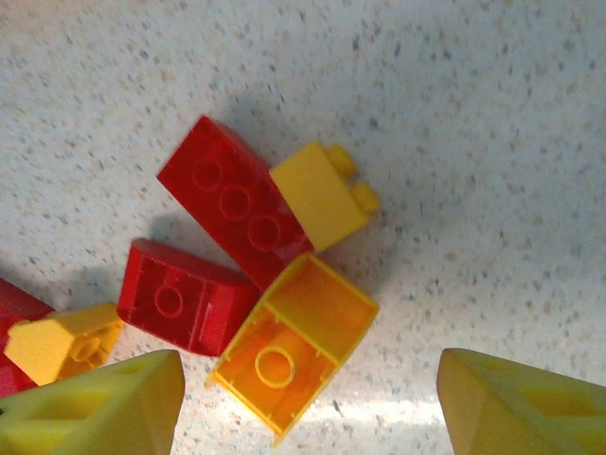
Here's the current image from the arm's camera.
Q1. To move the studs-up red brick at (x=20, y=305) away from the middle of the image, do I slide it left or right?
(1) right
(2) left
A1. 2

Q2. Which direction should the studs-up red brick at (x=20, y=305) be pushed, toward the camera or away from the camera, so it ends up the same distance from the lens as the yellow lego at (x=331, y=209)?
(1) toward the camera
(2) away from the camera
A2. 1

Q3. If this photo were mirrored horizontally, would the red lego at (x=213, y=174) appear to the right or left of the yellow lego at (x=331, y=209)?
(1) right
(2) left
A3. 1

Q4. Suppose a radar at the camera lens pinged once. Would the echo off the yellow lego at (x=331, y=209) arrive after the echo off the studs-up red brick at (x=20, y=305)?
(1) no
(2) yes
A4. 1

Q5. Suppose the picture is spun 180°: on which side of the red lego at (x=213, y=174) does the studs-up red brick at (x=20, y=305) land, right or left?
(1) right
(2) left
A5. 1

